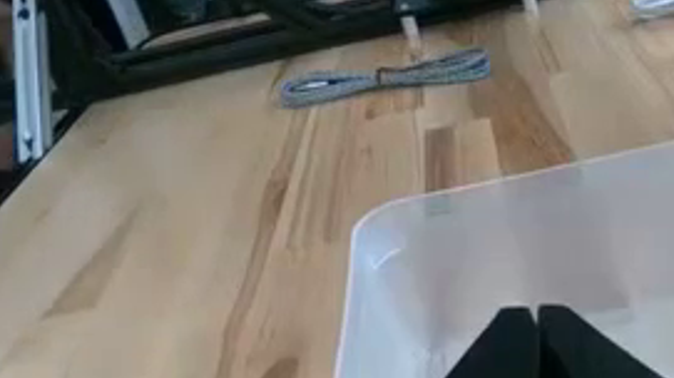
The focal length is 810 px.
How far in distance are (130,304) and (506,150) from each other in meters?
0.23

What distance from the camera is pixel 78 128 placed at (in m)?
0.76

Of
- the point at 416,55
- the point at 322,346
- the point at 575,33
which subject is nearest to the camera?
the point at 322,346

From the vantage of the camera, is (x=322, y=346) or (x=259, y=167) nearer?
(x=322, y=346)

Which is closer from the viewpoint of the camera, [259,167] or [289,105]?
[259,167]

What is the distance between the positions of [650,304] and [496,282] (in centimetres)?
6.7

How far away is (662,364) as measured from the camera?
11.70 inches

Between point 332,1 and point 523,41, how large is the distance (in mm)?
272

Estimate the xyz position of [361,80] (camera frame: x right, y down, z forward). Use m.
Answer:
(0.022, -0.085, 0.641)

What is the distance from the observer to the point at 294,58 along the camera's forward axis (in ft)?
2.50

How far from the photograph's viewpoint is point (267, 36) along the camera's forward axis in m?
0.79

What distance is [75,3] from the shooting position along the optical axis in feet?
2.58

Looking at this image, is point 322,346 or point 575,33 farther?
point 575,33

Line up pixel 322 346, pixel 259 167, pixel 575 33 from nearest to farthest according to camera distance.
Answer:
pixel 322 346 → pixel 259 167 → pixel 575 33

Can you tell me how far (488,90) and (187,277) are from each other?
0.818 feet

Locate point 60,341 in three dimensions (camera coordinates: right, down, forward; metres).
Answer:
(-0.140, 0.080, 0.446)

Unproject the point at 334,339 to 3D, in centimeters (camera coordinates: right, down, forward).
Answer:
(0.1, 7.0, 37.8)

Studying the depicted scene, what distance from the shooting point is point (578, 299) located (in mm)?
342

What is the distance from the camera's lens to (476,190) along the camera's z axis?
12.83 inches

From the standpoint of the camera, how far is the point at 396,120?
1.873ft

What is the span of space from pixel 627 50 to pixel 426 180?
20.0 cm

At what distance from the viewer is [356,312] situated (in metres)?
0.29

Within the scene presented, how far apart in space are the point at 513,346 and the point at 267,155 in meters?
0.50
